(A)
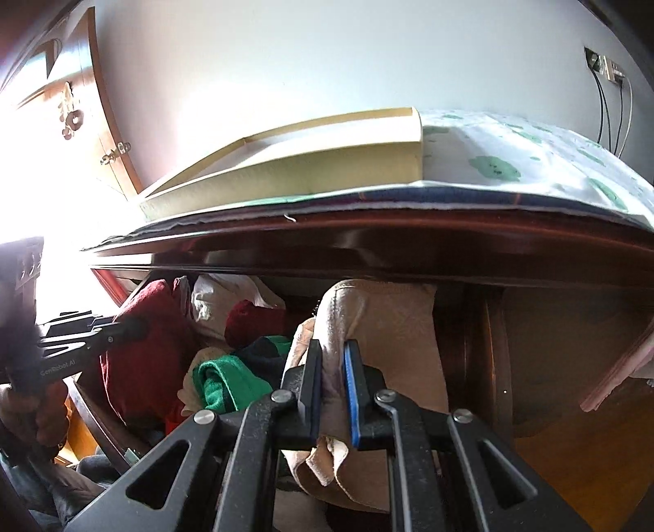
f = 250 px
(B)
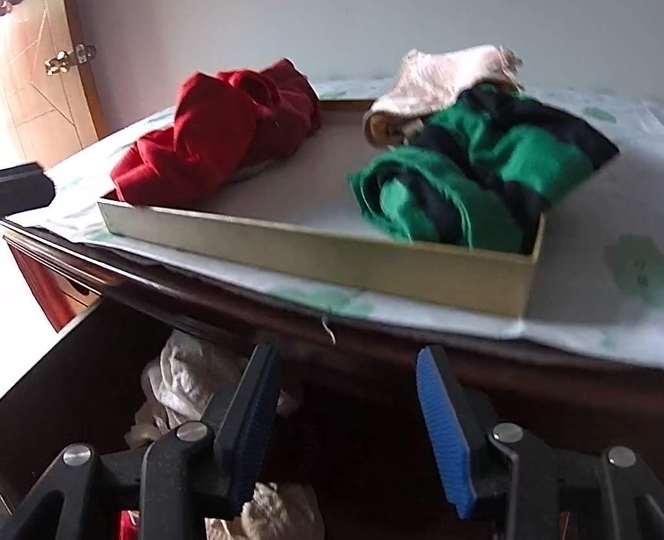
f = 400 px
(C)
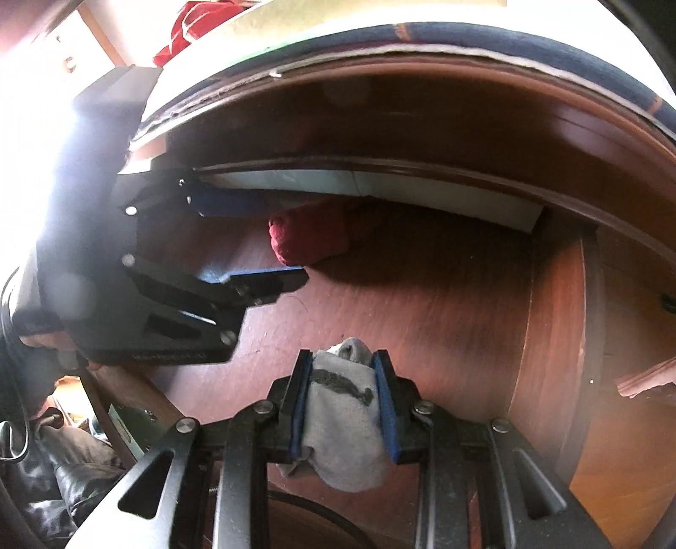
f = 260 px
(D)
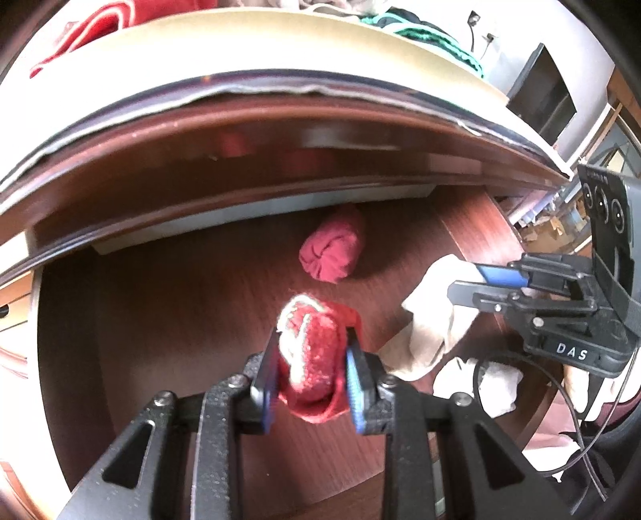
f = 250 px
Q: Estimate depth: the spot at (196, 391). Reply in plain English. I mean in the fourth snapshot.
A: Looks like 13.4 cm.
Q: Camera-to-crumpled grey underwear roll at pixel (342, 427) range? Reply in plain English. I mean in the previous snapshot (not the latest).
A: 8.3 cm from the camera.
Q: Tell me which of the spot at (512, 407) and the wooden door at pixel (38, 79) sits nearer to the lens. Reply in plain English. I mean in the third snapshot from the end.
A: That's the spot at (512, 407).
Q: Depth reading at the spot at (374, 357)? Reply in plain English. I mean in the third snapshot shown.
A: Estimated at 11.9 cm.
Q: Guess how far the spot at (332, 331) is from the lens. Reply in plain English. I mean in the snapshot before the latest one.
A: It's roughly 17.5 cm from the lens.
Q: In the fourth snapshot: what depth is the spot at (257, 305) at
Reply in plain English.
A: About 17.0 cm from the camera.
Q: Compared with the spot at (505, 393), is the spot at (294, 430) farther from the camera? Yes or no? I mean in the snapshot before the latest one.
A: No.
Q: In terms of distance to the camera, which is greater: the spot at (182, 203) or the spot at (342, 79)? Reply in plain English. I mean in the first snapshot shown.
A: The spot at (342, 79) is the more distant one.
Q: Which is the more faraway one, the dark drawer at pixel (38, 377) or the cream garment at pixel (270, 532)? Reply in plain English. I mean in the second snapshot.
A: The dark drawer sits farther back.
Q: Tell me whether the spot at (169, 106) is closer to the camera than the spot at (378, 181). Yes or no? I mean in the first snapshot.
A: No.
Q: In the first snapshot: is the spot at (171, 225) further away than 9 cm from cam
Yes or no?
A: Yes.
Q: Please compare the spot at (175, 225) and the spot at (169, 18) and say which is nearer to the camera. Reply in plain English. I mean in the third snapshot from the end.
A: The spot at (175, 225), I think.
